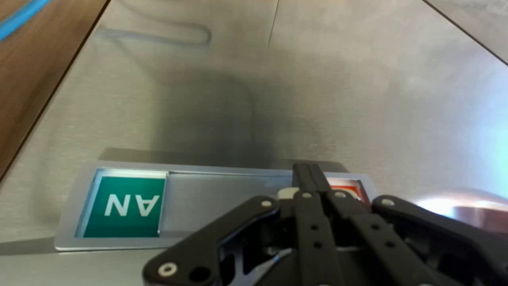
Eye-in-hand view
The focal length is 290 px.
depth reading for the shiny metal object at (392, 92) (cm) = 30.9
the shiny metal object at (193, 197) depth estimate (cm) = 16.2
